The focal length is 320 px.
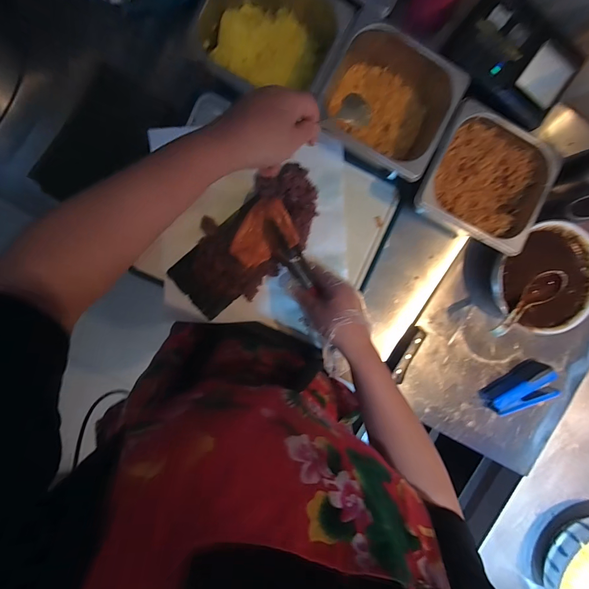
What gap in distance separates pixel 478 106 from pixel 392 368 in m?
0.405

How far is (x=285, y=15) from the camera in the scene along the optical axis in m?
0.457

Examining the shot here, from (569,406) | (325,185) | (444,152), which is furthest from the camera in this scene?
(569,406)

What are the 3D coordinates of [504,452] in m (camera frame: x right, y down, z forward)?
(0.394, 0.297, 0.601)

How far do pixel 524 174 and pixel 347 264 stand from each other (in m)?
0.294

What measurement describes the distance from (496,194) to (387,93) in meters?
0.230

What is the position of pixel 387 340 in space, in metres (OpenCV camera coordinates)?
(0.158, 0.078, 0.545)

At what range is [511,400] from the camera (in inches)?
22.13

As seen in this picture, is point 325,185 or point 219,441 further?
point 325,185

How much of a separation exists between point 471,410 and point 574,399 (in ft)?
0.710

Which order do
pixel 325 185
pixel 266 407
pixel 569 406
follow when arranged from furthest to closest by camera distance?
pixel 569 406
pixel 325 185
pixel 266 407

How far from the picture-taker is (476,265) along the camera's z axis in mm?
544

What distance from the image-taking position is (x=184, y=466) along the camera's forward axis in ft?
0.630

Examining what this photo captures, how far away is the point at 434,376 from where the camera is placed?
1.875 feet

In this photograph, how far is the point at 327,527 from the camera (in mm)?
187

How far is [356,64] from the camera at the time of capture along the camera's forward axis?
1.574ft

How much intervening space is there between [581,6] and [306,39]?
373 millimetres

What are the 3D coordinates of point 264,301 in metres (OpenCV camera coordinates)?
(-0.047, 0.012, 0.510)

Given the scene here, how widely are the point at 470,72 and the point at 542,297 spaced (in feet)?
1.211

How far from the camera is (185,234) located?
493mm

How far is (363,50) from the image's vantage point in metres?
0.470

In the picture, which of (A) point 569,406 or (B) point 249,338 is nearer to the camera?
(B) point 249,338
